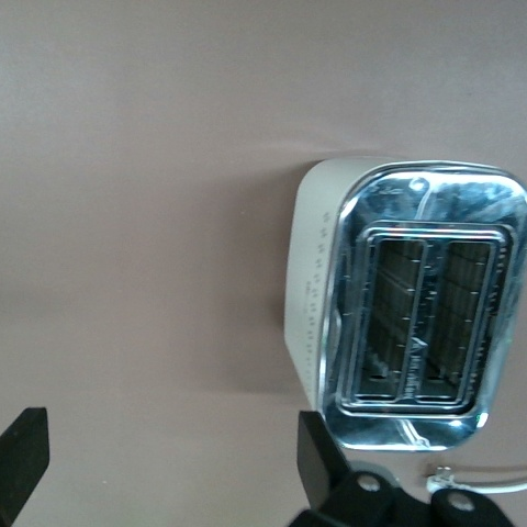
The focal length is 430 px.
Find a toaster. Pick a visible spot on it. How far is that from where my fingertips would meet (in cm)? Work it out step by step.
Where the fingertips would meet: pixel (176, 420), depth ~ 16.4 cm
Toaster: pixel (407, 257), depth ~ 34.9 cm
Ahead = object depth - fingertip depth = 34.9 - 16.4 = 18.5 cm
Right of the fingertips ~ 17.8 cm
Down from the fingertips ~ -6.6 cm
Total distance = sqrt(ahead**2 + right**2 + down**2) = sqrt(18.5**2 + 17.8**2 + (-6.6)**2) = 26.5 cm
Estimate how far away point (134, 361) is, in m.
0.545
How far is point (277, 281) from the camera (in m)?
0.515
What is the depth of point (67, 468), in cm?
58.9
